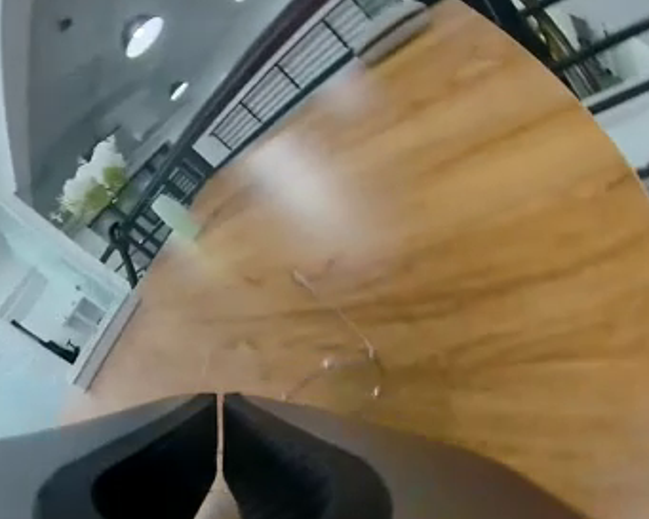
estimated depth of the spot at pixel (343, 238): 25.2 cm
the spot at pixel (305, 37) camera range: 503.2 cm
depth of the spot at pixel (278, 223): 35.4 cm
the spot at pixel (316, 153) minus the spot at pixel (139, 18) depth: -146.7 cm
